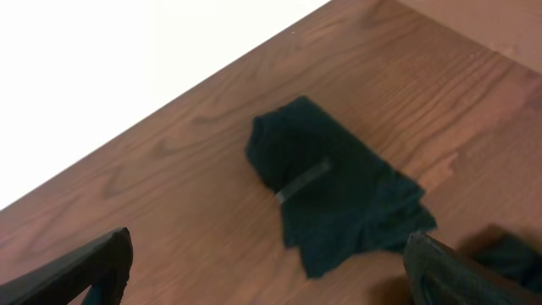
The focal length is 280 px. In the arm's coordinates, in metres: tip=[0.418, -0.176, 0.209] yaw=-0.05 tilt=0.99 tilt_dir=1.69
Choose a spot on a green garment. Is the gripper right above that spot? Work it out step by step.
Green garment: pixel (352, 212)
Going straight down, the gripper lands at: (323, 294)
Gap right in the picture ≈ 0.038 m
Gap up in the picture ≈ 0.071 m
Picture right, in the arm's axes = (cos(yaw), sin(yaw)) = (cos(-0.05), sin(-0.05)) = (0.999, -0.050)
Picture up, in the arm's axes = (-sin(yaw), cos(yaw)) = (0.050, 0.999)
Move = gap right · picture right + gap up · picture up = 0.038 · (0.999, -0.050) + 0.071 · (0.050, 0.999) = (0.042, 0.069) m
New position = tip + move = (0.418, -0.176) + (0.042, 0.069) = (0.460, -0.107) m
Distance to move = √(0.042² + 0.069²) = 0.081 m
Lined up (within 0.02 m)? 0.081 ≥ 0.02, so no
